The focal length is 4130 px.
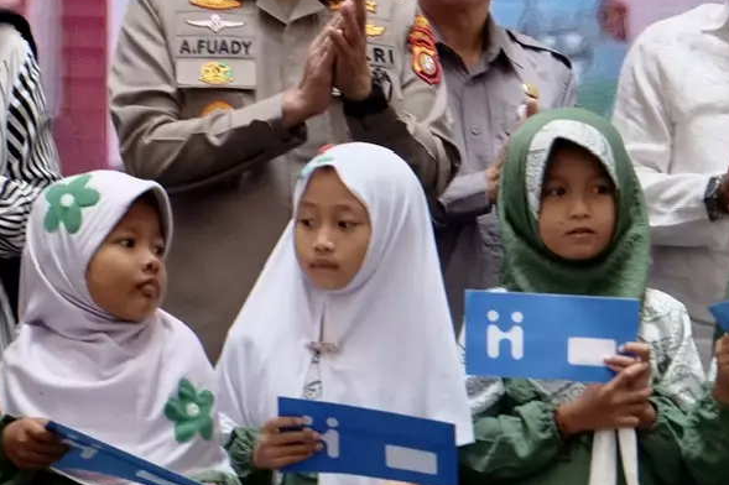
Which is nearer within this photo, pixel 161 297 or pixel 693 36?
pixel 161 297

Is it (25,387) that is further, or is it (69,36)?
(69,36)

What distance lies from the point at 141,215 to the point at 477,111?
218cm

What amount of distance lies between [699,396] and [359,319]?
62 centimetres

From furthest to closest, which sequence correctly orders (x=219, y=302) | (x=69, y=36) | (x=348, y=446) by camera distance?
(x=69, y=36), (x=219, y=302), (x=348, y=446)

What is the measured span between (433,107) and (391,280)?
4.00ft

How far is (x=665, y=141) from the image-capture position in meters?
8.77

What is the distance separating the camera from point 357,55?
7.81 m

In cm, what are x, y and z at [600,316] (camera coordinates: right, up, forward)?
(40, -13, 705)

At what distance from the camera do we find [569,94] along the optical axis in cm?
947

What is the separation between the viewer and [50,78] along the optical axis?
10.4 metres

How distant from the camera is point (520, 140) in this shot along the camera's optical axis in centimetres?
759

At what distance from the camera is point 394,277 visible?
7289 mm

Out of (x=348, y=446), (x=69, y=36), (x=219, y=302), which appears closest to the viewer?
(x=348, y=446)

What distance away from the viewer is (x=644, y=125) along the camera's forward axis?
8813mm

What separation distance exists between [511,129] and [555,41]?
167 cm

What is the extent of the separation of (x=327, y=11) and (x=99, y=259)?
1688 millimetres

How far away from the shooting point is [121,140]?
822 centimetres

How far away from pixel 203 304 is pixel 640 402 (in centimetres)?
129

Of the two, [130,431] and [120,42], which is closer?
[130,431]

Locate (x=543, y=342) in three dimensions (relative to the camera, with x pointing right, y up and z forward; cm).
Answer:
(30, -17, 697)

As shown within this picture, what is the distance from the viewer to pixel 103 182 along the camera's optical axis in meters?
7.07

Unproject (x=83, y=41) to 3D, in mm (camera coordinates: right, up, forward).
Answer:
(-709, 508, 10432)
